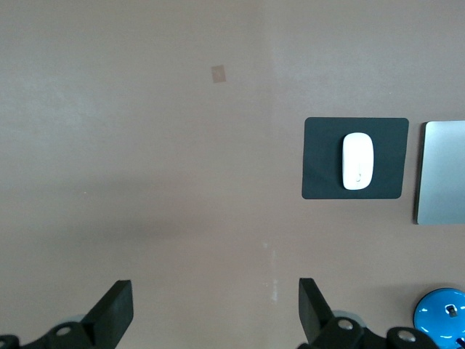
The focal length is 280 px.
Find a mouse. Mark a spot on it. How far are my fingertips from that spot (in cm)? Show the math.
Where the fingertips would meet: at (217, 284), depth ≈ 16.4 cm
Mouse: at (357, 145), depth ≈ 53.3 cm
Ahead = object depth − fingertip depth = 53.3 − 16.4 = 36.9 cm
Right of the fingertips ≈ 24.4 cm
Down from the fingertips ≈ -12.4 cm
Distance = √(ahead² + right² + down²) = √(36.9² + 24.4² + (-12.4)²) = 45.9 cm
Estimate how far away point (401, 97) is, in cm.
54.0
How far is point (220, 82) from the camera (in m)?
0.524
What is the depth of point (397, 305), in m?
0.625
